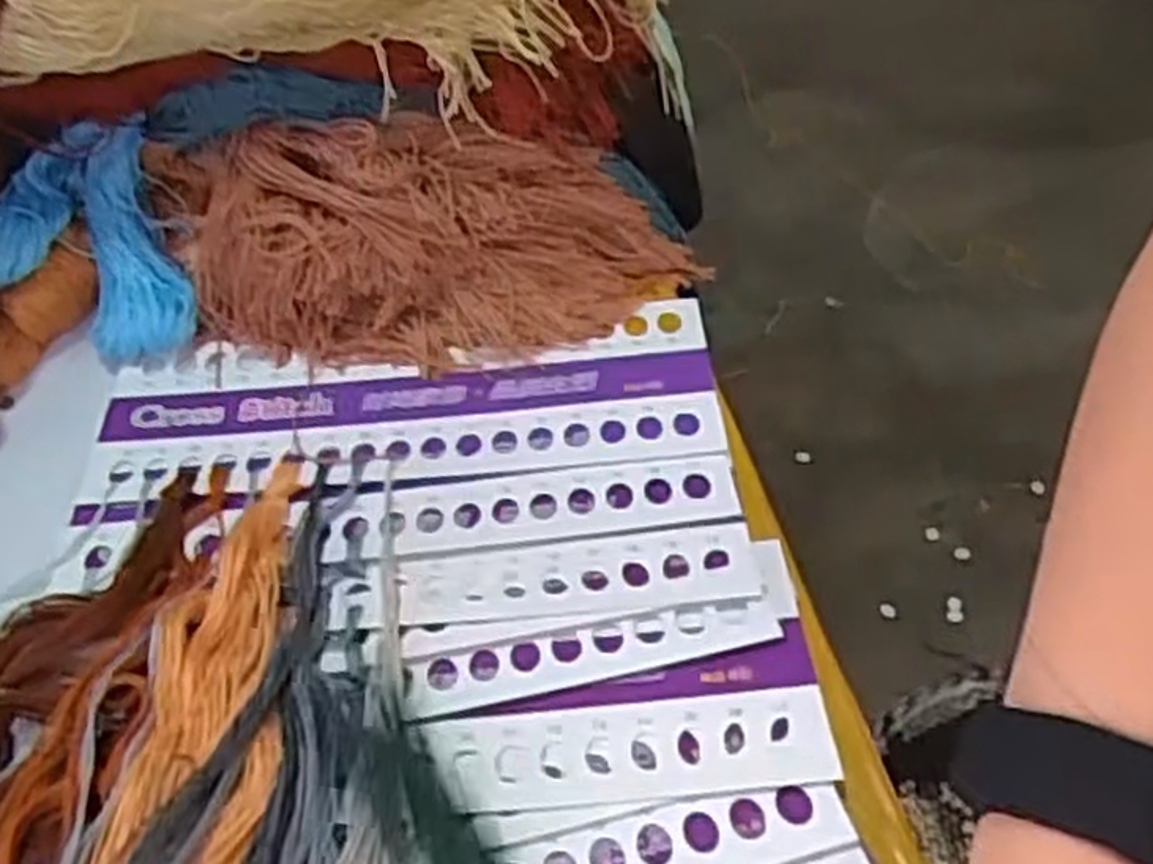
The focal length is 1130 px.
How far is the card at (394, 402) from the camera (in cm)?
43.6
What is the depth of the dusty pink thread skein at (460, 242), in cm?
45.8
